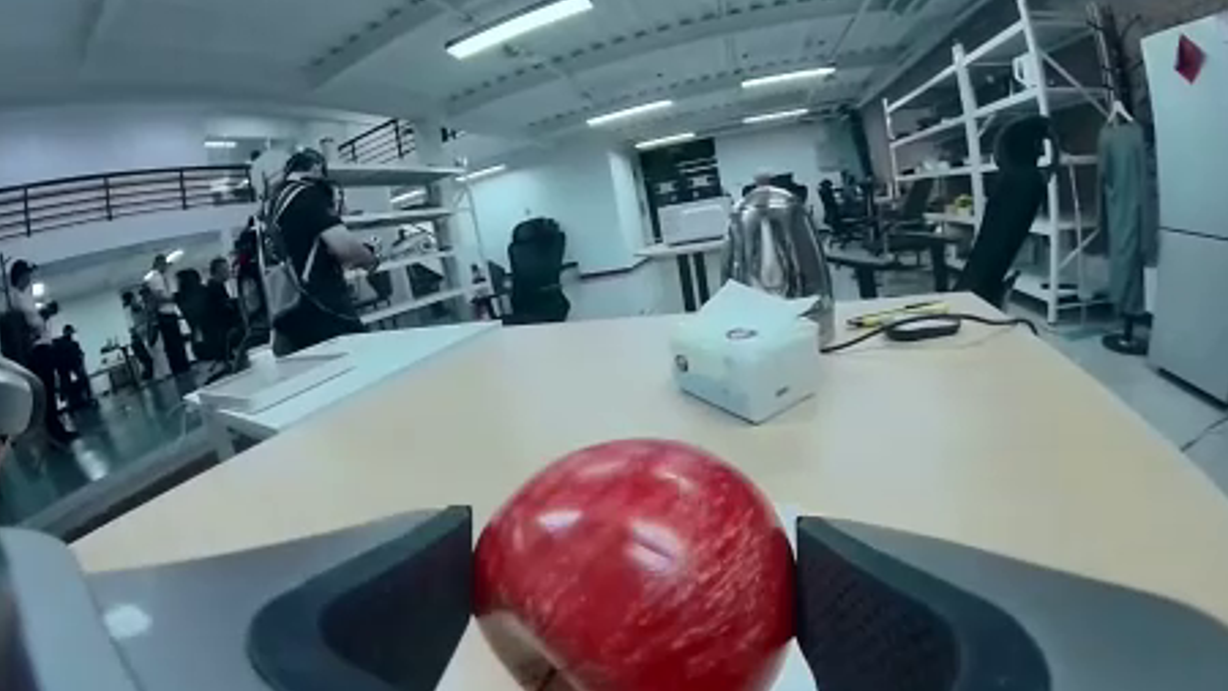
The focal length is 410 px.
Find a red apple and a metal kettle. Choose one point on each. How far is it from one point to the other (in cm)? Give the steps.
Red apple: at (637, 572), depth: about 6.6 cm
Metal kettle: at (776, 244), depth: about 47.8 cm
Difference in the image plane: about 21.7 cm
Depth difference = 47.8 - 6.6 = 41.2 cm
Straight-line distance = sqrt(difference in the image plane^2 + depth difference^2) = sqrt(21.7^2 + 41.2^2) = 46.6 cm
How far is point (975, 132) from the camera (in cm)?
248.8
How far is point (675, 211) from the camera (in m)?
2.542
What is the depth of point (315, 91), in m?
2.861
